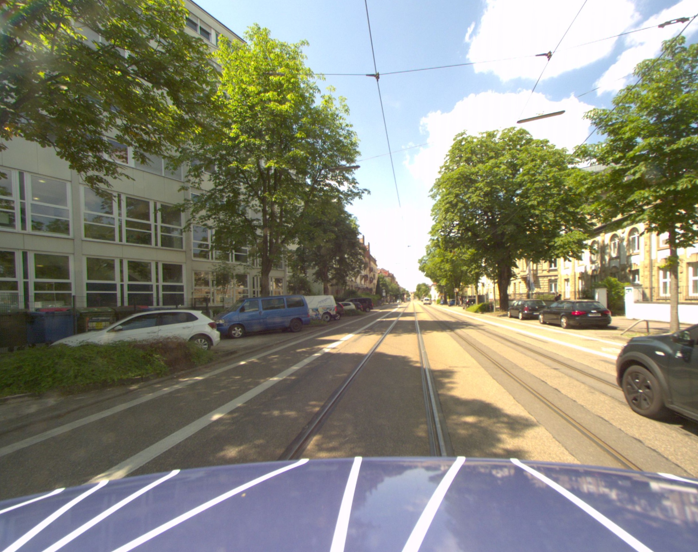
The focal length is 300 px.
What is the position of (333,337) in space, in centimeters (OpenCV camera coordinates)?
(-67, 281, 1351)

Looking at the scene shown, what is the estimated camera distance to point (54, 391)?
5403 millimetres

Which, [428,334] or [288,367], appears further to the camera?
[428,334]

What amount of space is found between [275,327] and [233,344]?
2.50 m

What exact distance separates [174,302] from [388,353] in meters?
16.4

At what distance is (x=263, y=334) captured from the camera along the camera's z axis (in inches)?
635

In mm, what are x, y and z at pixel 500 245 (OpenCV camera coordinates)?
(13253, -2539, 26502)

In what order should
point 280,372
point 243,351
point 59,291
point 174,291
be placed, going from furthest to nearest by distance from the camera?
point 174,291, point 59,291, point 243,351, point 280,372

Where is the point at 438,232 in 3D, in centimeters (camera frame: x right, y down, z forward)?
(911, -431, 3097)

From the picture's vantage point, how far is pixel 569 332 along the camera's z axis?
13.9 meters

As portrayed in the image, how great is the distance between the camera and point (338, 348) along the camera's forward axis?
34.5ft

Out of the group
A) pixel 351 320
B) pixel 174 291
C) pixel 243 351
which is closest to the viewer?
pixel 243 351

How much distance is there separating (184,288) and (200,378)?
15.3 meters

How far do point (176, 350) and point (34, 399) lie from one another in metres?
2.56

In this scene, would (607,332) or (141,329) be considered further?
(607,332)

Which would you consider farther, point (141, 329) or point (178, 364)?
point (141, 329)

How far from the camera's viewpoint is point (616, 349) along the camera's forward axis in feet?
30.0

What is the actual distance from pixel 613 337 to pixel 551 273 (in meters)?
39.6

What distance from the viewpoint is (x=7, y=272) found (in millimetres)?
17870

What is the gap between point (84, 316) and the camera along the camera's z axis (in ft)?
40.4

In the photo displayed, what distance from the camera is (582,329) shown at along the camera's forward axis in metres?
14.9

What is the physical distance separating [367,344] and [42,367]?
856cm

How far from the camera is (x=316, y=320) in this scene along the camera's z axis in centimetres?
1945
